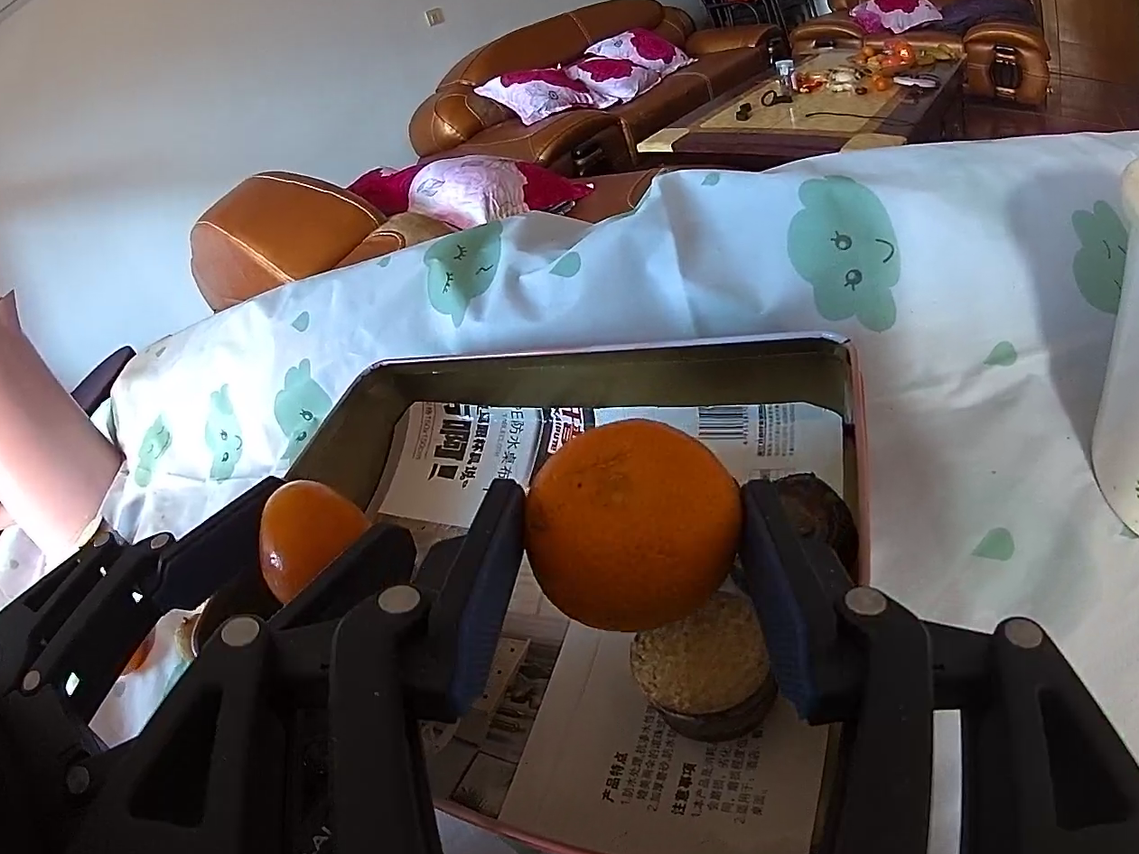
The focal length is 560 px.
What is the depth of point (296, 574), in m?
0.113
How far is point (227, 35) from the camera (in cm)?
160.6
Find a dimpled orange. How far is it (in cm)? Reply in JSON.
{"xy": [632, 516], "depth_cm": 10.0}
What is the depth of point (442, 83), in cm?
243.0
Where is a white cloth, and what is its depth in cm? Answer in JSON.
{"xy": [979, 333], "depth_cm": 18.2}
